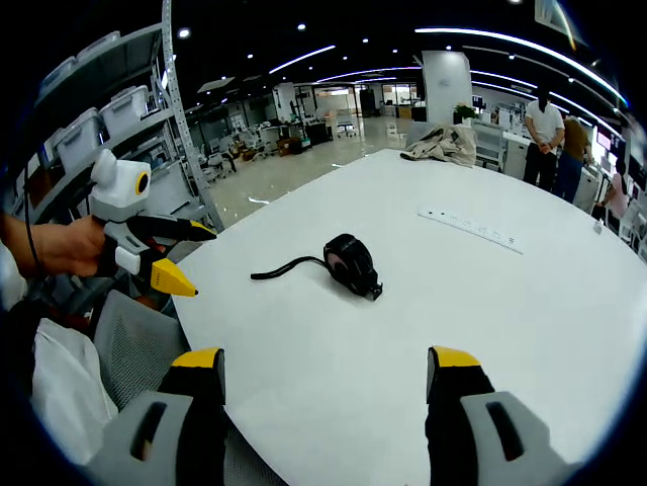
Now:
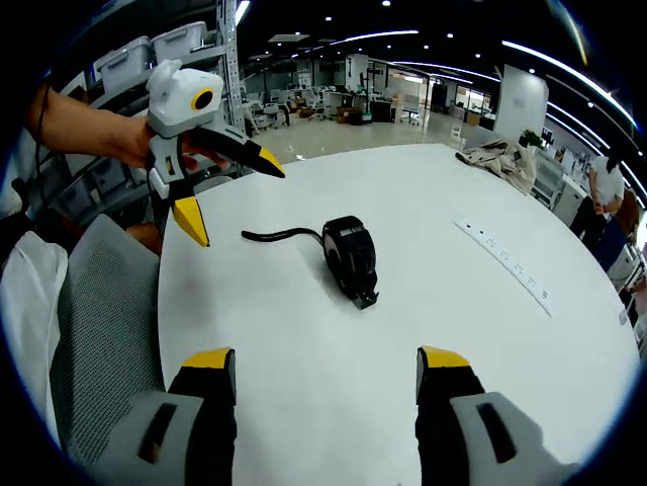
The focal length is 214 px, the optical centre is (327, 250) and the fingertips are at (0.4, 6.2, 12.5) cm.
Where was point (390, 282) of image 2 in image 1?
[387, 275]
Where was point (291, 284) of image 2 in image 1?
[312, 302]
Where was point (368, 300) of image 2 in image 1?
[377, 291]
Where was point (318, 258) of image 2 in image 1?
[325, 276]
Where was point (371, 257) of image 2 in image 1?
[368, 259]
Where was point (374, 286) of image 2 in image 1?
[376, 279]
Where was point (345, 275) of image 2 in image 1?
[354, 279]
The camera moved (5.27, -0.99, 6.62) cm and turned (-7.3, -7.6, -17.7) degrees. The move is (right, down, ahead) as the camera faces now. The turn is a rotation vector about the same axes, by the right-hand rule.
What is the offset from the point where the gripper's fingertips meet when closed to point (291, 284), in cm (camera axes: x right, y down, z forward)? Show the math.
Match in image 1: (312, 302)
Lens distortion: small
Without the rotation = (312, 302) rotated by (7.3, 7.6, 17.7) degrees = (329, 272)
Parallax in x = 329 - 291 = 38 px
Pixels from centre = 329 - 327 = 2 px
Depth = (focal length * move right - pixels from centre * move ahead) / parallax = (214 * 5.27 - 2 * 6.62) / 38 = (1127.78 - 13.24) / 38 = 1114.54 / 38 = 29.3 cm
Right of the camera = (x - centre x) * depth / focal length = (291 - 327) * 29.3 / 214 = -4.9 cm
Down from the camera = (y - centre y) * depth / focal length = (284 - 250) * 29.3 / 214 = 4.7 cm
Offset = (right, down, depth) - fingertips = (-4.9, 4.7, 29.3) - (0.4, 6.2, 12.5) = (-5.3, -1.5, 16.8) cm
Between the fingers? no
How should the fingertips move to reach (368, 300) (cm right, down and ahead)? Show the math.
Match in image 1: (377, 291)
Lens distortion: small
Without the rotation = (377, 291) rotated by (7.3, 7.6, 17.7) degrees = (395, 282)
Parallax in x = 395 - 368 = 27 px
Pixels from centre = 395 - 327 = 68 px
Depth = (focal length * move right - pixels from centre * move ahead) / parallax = (214 * 5.27 - 68 * 6.62) / 27 = (1127.78 - 450.16) / 27 = 677.62 / 27 = 25.1 cm
Right of the camera: about 5.0 cm
Down from the camera: about 6.1 cm
Offset = (right, down, depth) - fingertips = (5.0, 6.1, 25.1) - (0.4, 6.2, 12.5) = (4.6, -0.1, 12.6) cm
Between the fingers? no
